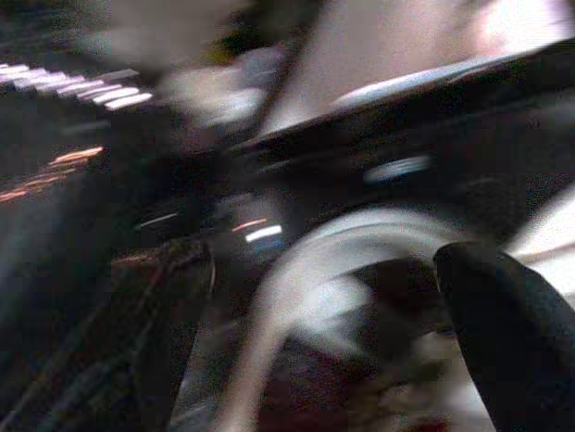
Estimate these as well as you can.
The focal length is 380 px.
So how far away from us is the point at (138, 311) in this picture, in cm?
Estimated at 6.3cm.

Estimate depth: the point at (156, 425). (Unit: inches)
The camera is 2.7in from the point at (156, 425).

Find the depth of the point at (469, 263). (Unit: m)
0.084m from the camera.

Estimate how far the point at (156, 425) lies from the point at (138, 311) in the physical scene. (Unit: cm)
It comes to 2.2cm.

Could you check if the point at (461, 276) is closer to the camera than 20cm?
yes

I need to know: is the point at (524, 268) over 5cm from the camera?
yes

